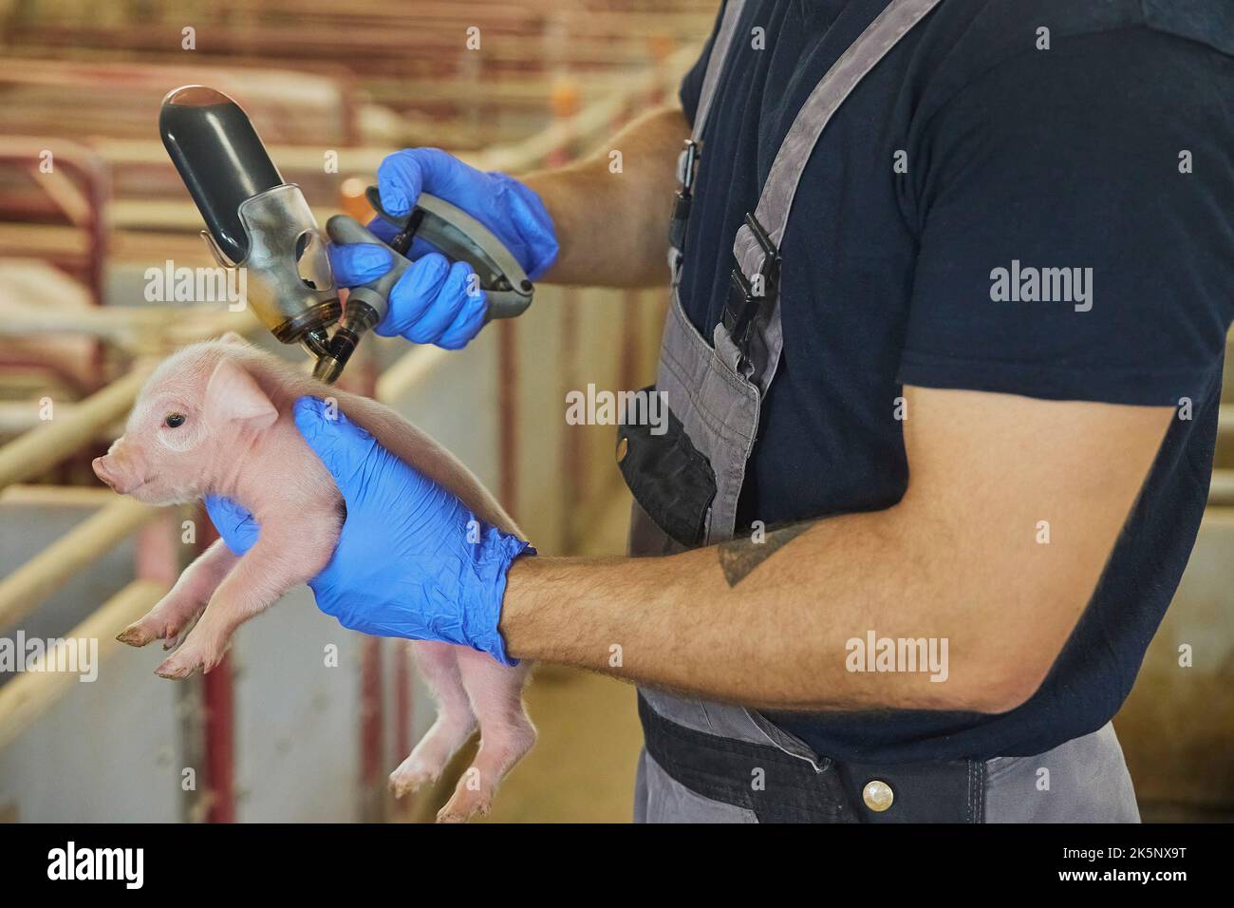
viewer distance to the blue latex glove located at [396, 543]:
102.8 centimeters
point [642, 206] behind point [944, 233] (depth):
41.0 centimeters
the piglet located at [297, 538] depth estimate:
102.6 centimeters
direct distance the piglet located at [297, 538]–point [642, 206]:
41.7 centimeters
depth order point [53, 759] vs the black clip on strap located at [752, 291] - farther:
Point [53, 759]
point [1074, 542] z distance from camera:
92.2 centimeters
